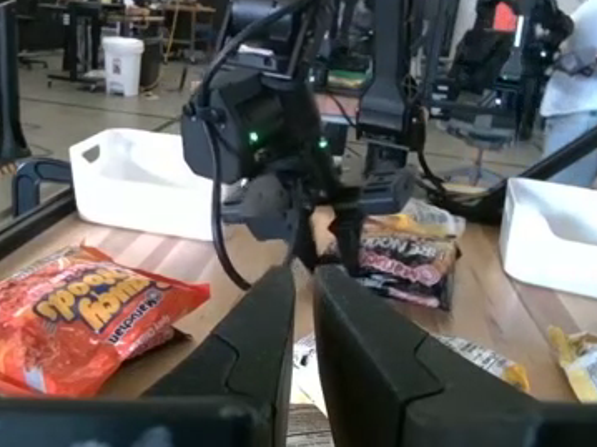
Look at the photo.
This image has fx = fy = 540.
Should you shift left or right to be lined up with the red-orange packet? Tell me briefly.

Looks like left.

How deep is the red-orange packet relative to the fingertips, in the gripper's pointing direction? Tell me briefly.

16.8 cm forward.

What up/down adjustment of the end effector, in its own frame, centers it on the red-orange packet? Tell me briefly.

12.4 cm down.

